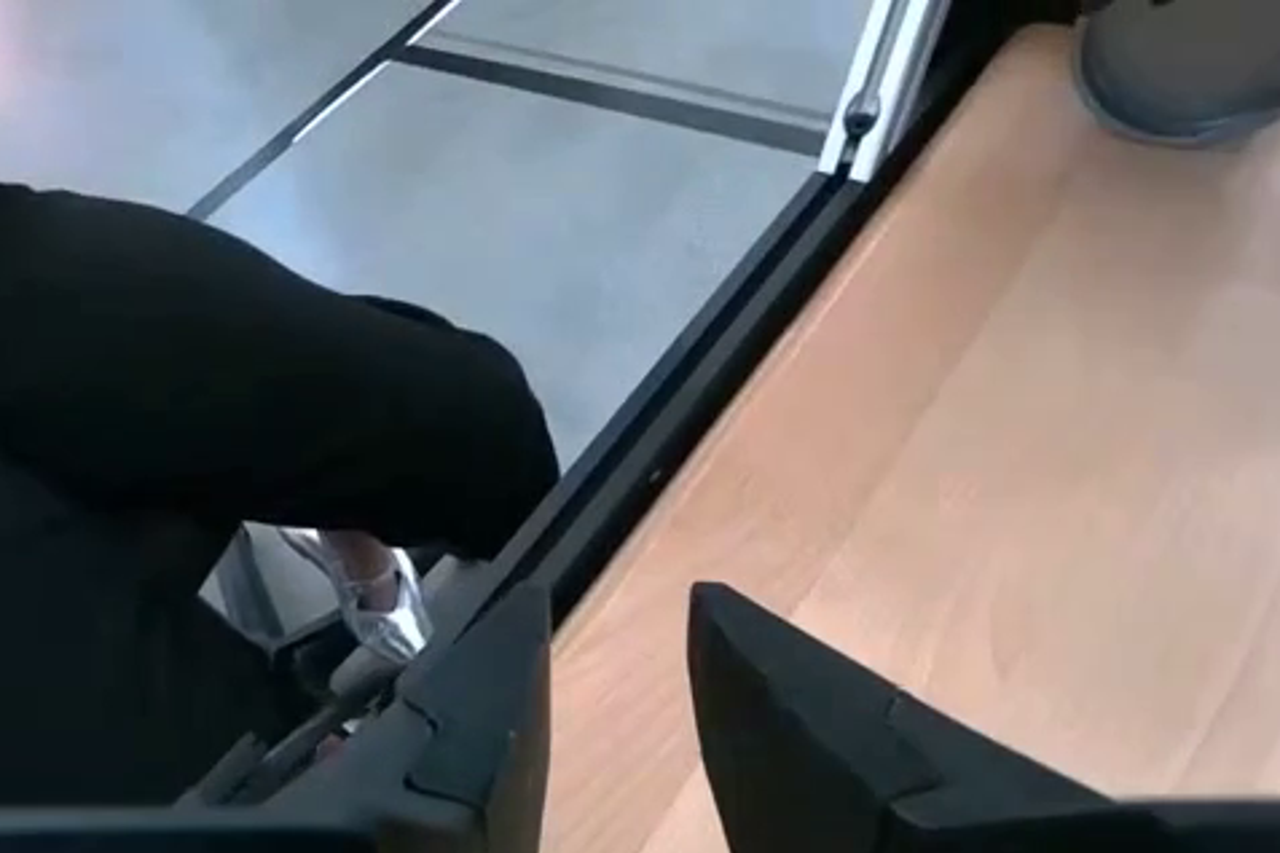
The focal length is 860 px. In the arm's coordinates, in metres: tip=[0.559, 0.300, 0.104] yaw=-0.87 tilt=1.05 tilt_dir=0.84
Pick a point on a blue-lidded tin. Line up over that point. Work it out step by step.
Blue-lidded tin: pixel (1192, 68)
Going straight down, the gripper lands at: (711, 850)
Error right in the picture ≈ 0.178 m
Error up in the picture ≈ 0.214 m
Picture right, in the arm's axes = (cos(yaw), sin(yaw)) = (cos(-0.87), sin(-0.87)) = (0.645, -0.764)
Picture up, in the arm's axes = (-sin(yaw), cos(yaw)) = (0.764, 0.645)
Move = error right × picture right + error up × picture up = 0.178 × (0.645, -0.764) + 0.214 × (0.764, 0.645) = (0.278, 0.002) m
New position = tip + move = (0.559, 0.300) + (0.278, 0.002) = (0.837, 0.302) m
Length of the move = √(0.278² + 0.002²) = 0.278 m
Lined up before moving (within 0.02 m)? 0.278 ≥ 0.02, so no
